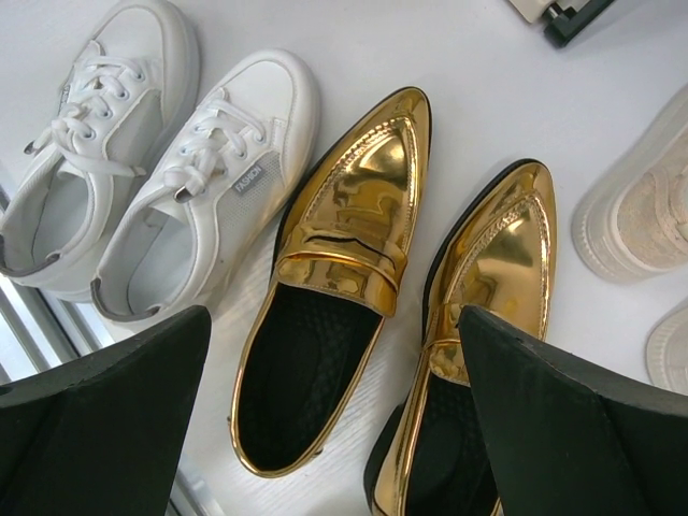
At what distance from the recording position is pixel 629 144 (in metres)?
0.359

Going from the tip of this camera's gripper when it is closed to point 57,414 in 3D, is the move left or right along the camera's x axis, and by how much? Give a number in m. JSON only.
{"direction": "left", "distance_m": 0.044}

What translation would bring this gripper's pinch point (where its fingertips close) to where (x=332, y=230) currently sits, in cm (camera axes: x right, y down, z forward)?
(-0.4, -4.1, 13.1)

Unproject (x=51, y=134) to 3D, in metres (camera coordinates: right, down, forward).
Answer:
(-0.190, -0.082, 0.271)

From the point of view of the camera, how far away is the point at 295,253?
0.275 m

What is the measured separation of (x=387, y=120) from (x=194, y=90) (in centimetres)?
15.9

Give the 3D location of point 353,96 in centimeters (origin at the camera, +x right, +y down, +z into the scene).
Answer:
(0.8, -14.0, 35.5)

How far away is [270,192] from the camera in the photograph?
30.8 centimetres

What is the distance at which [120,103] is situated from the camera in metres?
0.281

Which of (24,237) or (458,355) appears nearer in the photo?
(458,355)

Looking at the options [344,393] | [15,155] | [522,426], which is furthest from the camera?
[15,155]

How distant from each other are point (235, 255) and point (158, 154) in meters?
0.097

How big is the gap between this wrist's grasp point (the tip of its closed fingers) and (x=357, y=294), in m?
0.106

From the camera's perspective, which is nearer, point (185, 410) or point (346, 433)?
point (185, 410)

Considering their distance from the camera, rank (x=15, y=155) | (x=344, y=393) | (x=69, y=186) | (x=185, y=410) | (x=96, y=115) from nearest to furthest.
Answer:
(x=185, y=410), (x=344, y=393), (x=96, y=115), (x=69, y=186), (x=15, y=155)

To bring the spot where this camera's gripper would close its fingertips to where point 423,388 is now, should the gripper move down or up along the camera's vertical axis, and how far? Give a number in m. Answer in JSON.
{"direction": "down", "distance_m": 0.059}

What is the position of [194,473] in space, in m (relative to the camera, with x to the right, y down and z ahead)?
(-0.117, 0.166, 0.326)

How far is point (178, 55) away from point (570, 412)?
0.341 meters

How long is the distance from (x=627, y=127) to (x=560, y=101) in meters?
0.062

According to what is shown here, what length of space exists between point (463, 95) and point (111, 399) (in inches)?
13.99

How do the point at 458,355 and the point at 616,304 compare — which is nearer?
the point at 458,355

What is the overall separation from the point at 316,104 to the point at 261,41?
0.089 meters

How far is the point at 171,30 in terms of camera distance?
1.022 feet

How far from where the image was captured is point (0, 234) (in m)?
0.260

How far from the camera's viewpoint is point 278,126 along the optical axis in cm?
30.6

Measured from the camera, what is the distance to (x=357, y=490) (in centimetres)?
32.6

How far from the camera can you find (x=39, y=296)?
33.6 centimetres
